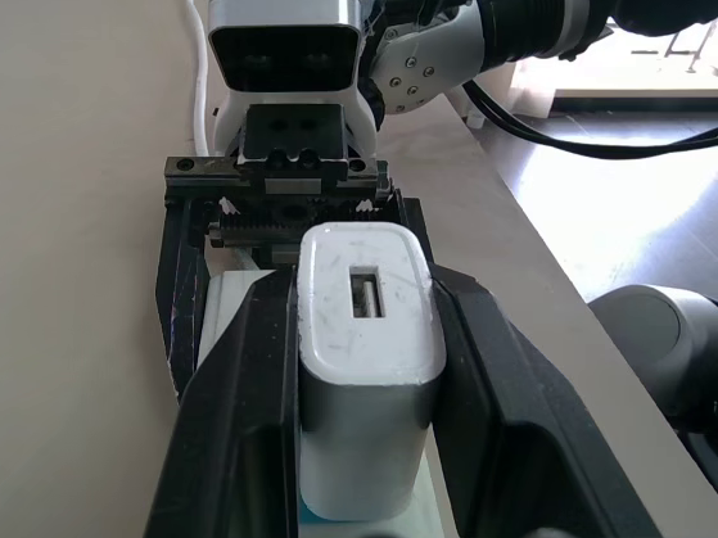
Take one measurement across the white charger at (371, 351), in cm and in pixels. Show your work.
Physical span ≈ 5.7 cm
Edge pixels: (370, 222), (374, 521)
Span in pixels = √((374 - 370)² + (521 - 222)²) = 299 px
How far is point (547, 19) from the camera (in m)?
0.238
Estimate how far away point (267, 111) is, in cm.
16.9
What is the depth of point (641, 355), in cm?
33.4
